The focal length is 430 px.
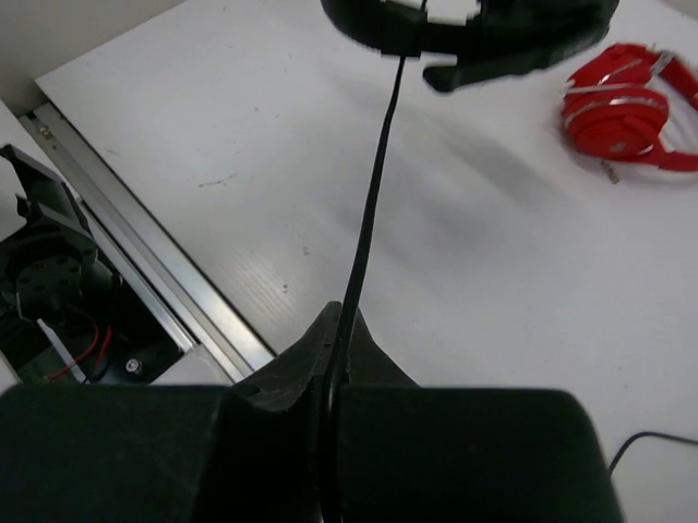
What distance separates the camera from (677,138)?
48.4 cm

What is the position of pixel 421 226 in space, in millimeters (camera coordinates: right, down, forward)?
(62, -32, 426)

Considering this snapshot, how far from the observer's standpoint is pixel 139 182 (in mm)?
439

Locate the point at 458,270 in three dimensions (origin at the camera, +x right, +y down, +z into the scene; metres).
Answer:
(0.095, 0.012, 0.406)

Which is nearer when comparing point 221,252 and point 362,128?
point 221,252

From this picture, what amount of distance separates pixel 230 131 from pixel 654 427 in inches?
19.38

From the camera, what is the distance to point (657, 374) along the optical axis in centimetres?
36.9

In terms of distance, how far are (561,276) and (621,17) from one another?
41.5 cm

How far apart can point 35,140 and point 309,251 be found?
1.141 ft

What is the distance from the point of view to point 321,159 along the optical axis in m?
0.46

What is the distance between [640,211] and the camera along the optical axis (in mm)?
440

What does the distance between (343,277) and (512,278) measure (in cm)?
16.0

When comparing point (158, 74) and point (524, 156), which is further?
point (158, 74)

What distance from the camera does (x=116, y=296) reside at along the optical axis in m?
0.38

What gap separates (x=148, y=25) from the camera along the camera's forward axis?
1.770 feet

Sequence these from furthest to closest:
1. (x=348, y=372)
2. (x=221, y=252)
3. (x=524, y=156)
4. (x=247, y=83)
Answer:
(x=247, y=83) → (x=524, y=156) → (x=221, y=252) → (x=348, y=372)

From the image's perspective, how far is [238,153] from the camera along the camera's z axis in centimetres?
45.8
